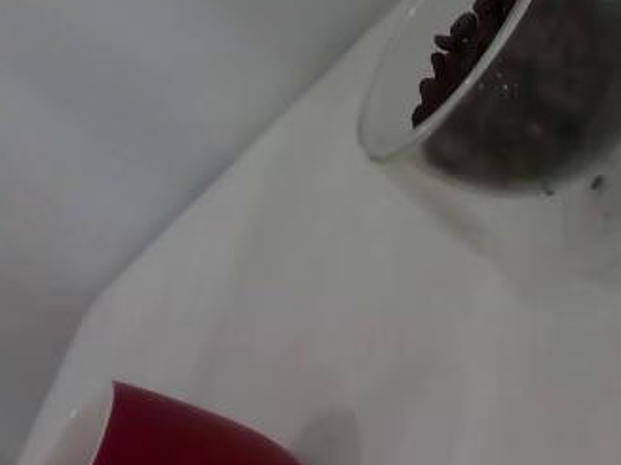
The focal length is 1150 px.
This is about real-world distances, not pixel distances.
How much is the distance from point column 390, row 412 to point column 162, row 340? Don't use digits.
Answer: Three hundred forty-one millimetres
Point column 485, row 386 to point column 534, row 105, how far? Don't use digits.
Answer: One hundred five millimetres
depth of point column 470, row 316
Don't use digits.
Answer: Three hundred seventy-seven millimetres
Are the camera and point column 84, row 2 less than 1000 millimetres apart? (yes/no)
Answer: Yes
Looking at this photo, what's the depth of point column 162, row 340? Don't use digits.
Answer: Seven hundred fifteen millimetres
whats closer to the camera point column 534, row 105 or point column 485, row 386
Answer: Point column 534, row 105
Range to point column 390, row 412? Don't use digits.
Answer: Three hundred ninety-five millimetres
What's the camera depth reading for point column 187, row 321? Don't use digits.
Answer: Six hundred eighty-four millimetres
